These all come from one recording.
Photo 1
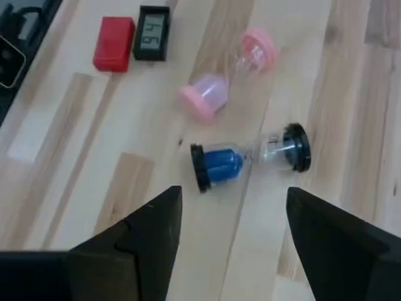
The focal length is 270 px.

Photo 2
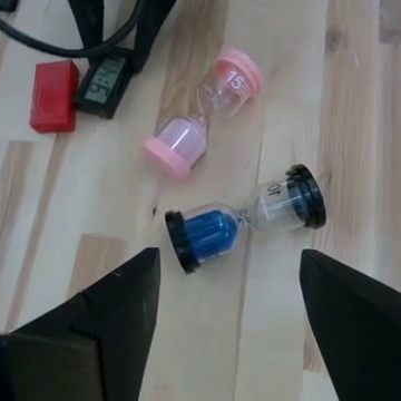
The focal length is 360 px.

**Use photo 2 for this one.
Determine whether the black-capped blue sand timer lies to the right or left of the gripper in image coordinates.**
right

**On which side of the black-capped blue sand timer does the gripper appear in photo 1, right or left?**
left

